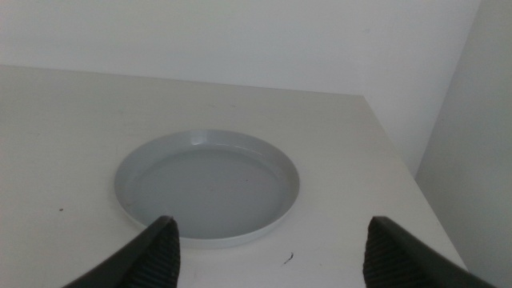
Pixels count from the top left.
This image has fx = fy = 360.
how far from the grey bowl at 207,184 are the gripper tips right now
28.2 cm
